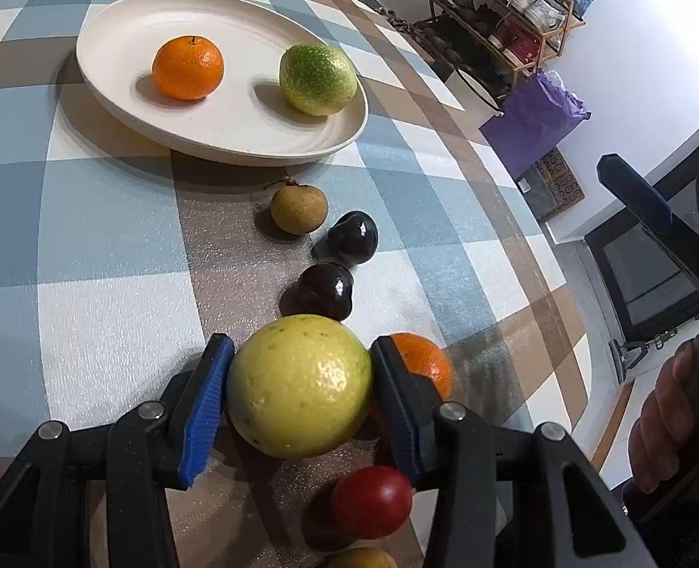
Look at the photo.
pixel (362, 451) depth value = 16.5 cm
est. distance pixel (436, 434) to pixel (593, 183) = 184.1 cm
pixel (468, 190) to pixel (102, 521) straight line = 39.2 cm
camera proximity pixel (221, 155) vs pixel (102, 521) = pixel (102, 521)
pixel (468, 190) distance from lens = 35.0 cm
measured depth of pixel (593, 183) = 138.4 cm
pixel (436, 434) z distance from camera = 7.8 cm
